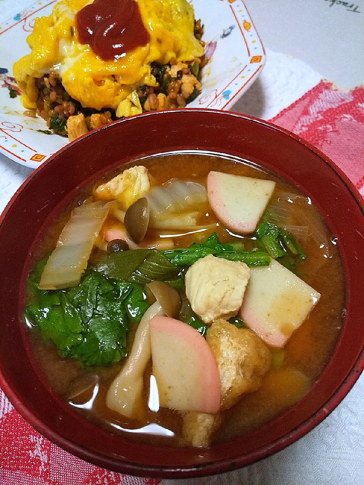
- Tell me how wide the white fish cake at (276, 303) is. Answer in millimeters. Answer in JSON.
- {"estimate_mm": 28}
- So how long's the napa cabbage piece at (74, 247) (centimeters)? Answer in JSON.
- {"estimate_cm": 3.6}
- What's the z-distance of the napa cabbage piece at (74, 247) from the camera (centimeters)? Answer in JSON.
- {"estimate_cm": 19.5}
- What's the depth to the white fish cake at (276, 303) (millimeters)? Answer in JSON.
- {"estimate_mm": 184}
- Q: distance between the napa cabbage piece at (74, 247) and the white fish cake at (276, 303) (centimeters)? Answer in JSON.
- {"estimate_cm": 7.4}
